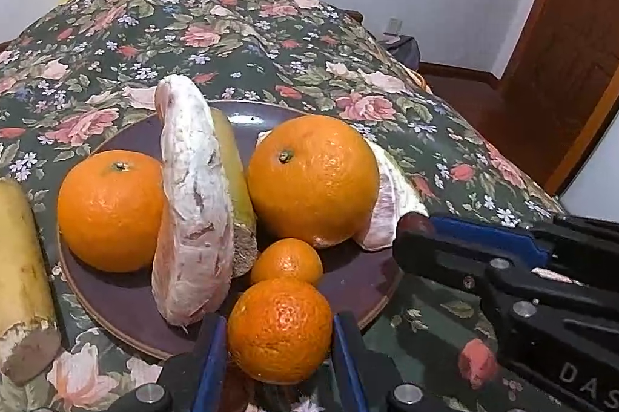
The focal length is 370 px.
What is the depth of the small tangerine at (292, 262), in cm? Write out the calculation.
True span ≈ 2.8 cm
Edge pixels: (256, 261), (321, 263)
Span in the image = √((321 − 256)² + (263 − 261)²) = 65 px
Depth = focal length × true span ÷ span in the image = 370 × 2.8 ÷ 65 = 15.9 cm
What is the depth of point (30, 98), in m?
0.302
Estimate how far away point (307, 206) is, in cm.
16.1
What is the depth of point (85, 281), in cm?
15.7
